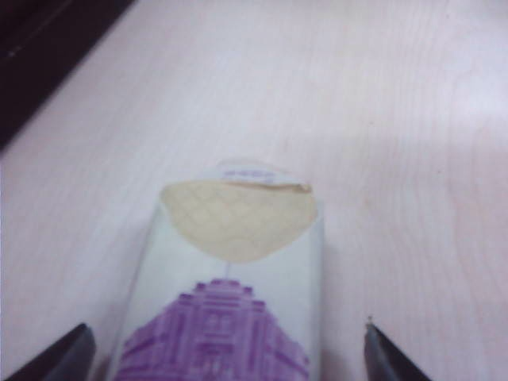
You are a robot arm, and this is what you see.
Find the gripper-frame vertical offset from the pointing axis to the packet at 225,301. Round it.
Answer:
up 1 cm
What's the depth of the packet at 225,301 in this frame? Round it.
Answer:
9 cm
